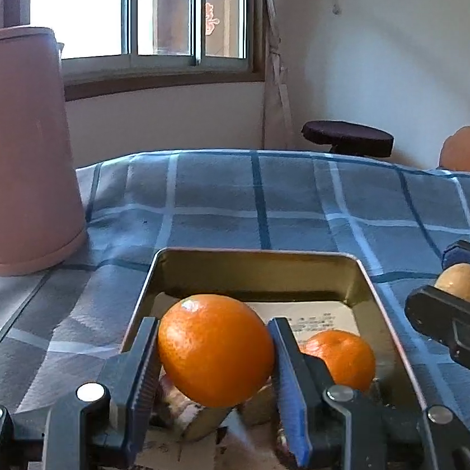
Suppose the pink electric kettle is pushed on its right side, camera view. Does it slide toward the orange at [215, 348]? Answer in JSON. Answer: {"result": "no"}
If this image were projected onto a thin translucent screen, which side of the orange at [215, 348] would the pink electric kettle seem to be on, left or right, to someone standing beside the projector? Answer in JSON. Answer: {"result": "left"}
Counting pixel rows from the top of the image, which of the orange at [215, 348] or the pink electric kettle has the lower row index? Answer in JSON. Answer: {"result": "the pink electric kettle"}
